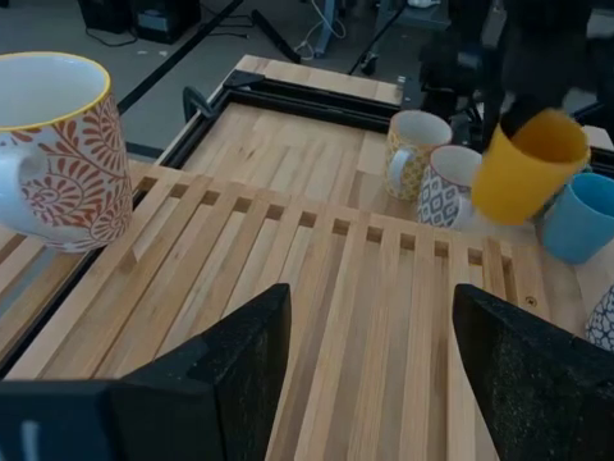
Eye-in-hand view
Of the pair the patterned mug located at (39,147) and the rack located at (315,282), the one farther out is the rack.
Looking at point (238,65) and the orange mug located at (530,164), the one further back is point (238,65).
Checking point (333,346) against point (283,343), the farther from the camera turns out to be point (333,346).
Looking at point (527,275) and point (151,91), what sits nearer the lens is point (527,275).
From the viewpoint of this photo, point (454,126) is 0.69 m away.
The distance from the camera to point (193,378) comes out to 0.06 m.
